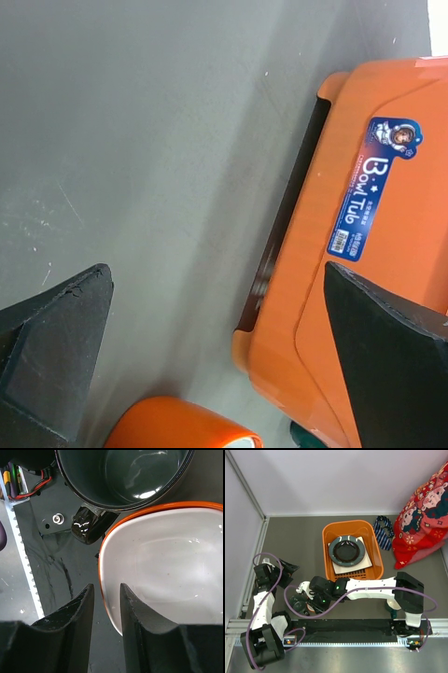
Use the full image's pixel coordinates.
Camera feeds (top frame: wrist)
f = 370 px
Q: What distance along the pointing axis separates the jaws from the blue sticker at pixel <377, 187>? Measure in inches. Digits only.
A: 5.0
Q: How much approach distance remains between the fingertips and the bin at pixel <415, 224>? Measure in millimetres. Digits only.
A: 89
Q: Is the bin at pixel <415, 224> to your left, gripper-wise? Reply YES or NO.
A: NO.
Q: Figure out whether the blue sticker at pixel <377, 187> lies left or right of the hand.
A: right
